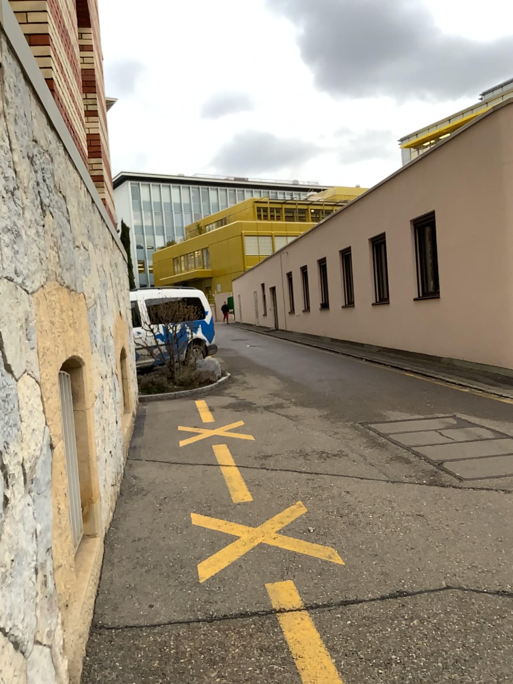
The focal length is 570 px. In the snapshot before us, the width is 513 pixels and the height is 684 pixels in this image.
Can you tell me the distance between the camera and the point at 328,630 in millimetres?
2490

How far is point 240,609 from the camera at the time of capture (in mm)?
2682

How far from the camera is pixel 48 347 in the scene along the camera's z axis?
2.26m

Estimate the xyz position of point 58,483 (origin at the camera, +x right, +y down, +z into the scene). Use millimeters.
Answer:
(-740, 562, 2150)

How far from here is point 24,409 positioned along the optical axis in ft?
5.56

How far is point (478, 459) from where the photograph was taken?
4.86 m

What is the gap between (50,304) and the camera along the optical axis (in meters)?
2.41

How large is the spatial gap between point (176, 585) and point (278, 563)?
22.3 inches

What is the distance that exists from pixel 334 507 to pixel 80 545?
1.74 meters

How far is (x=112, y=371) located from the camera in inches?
196

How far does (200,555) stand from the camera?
3.23 meters

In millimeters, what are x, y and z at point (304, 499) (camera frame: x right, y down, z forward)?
(356, 1194, 4129)

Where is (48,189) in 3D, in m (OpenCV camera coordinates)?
(-0.89, -0.62, 2.45)

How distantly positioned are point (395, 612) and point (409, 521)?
3.57 feet

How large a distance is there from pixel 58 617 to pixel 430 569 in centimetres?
191

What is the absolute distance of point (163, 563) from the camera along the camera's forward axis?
124 inches
